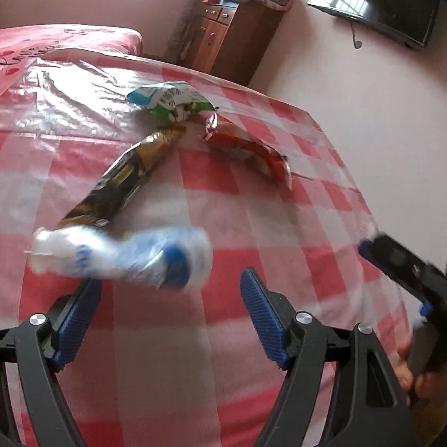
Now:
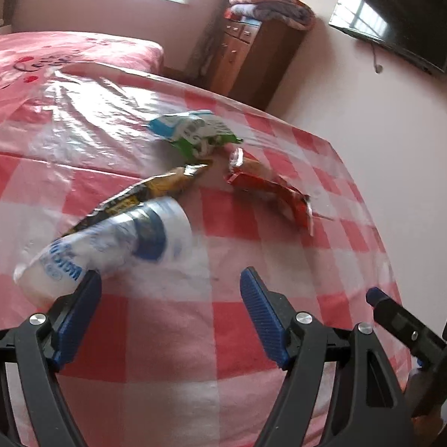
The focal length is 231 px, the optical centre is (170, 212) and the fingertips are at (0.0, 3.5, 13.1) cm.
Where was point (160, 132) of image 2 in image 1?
[137, 102]
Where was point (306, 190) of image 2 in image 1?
[284, 152]
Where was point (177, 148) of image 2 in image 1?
[154, 114]
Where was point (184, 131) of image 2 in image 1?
[160, 99]
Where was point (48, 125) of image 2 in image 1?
[33, 104]
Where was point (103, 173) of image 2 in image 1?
[86, 140]
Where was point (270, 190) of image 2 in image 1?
[246, 148]
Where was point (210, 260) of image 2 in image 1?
[191, 211]
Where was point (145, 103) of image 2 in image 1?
[124, 80]
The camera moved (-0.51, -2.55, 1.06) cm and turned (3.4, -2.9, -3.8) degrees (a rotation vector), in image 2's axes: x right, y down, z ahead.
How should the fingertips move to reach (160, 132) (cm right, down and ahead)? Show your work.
In image 1: (137, 102)
Lens distortion: too large to triangulate
Depth by eye ≈ 22.9 cm
Right of the camera ≈ -1.1 cm
Down from the camera ≈ -8.3 cm
From the fingertips = (right, down, depth) − fingertips = (-1.1, -8.3, 22.9) − (0.0, 3.5, 13.1) = (-1.1, -11.8, 9.8) cm
Is that point where the fingertips would close? no
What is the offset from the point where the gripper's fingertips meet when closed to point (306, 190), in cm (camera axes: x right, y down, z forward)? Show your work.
In image 1: (284, 152)
Lens distortion: too large to triangulate
Depth by eye ≈ 28.2 cm
Right of the camera ≈ 19.1 cm
Down from the camera ≈ -3.1 cm
From the fingertips = (right, down, depth) − fingertips = (19.1, -3.1, 28.2) − (0.0, 3.5, 13.1) = (19.1, -6.6, 15.1) cm
Is that point where the fingertips would close? no
